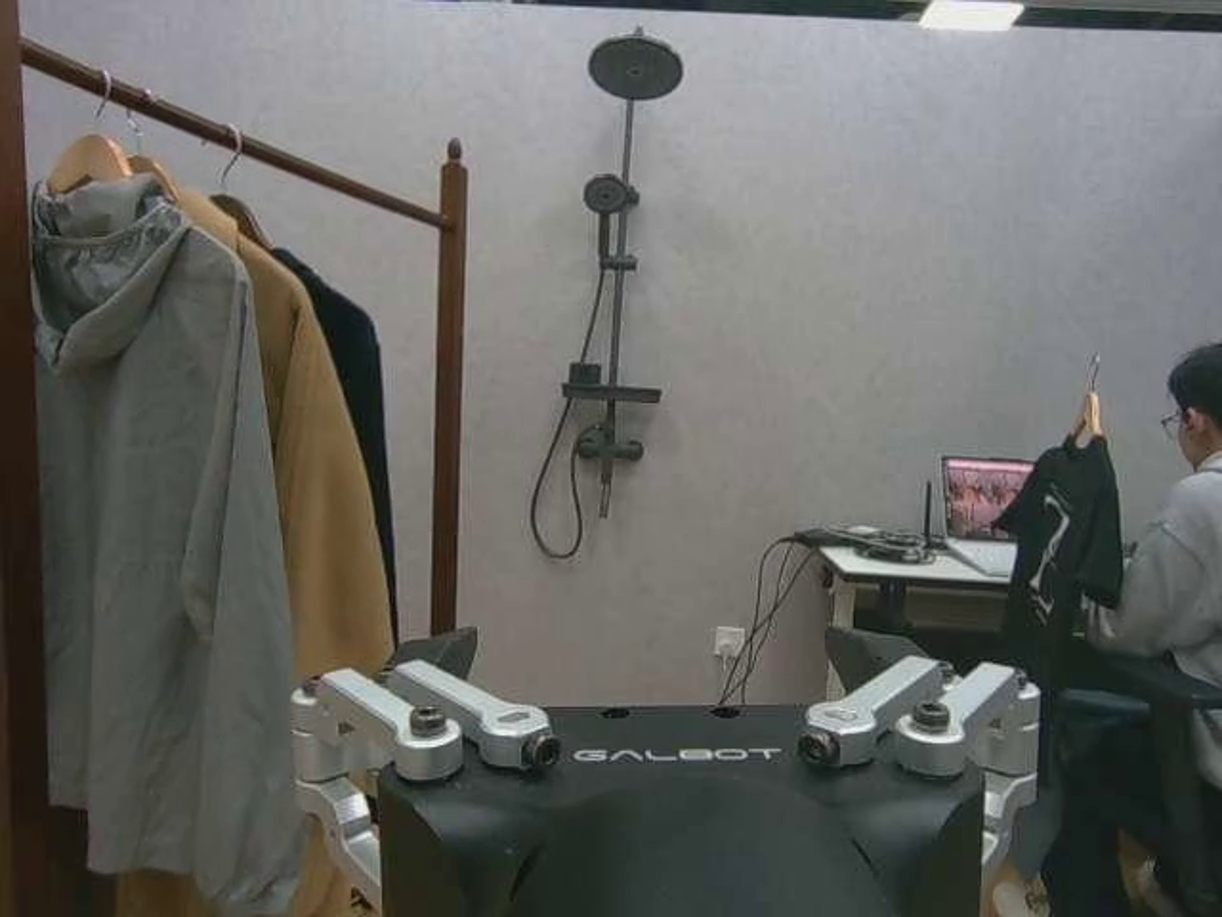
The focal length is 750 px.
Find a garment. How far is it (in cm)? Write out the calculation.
Location: (163, 554)
Opposite edges: (138, 176), (180, 872)
Span in pixels = sqrt((180 - 138)^2 + (872 - 176)^2) = 697 px
True span: about 68.4 cm
Depth = focal length * true span / span in pixels = 750 * 68.4 / 697 = 73.6 cm
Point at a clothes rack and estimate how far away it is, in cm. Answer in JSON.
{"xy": [20, 730], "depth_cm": 74.5}
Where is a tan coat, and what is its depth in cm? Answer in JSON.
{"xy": [333, 553], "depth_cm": 77.6}
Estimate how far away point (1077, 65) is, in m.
2.059
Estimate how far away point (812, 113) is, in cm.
210.4
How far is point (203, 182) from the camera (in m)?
2.173
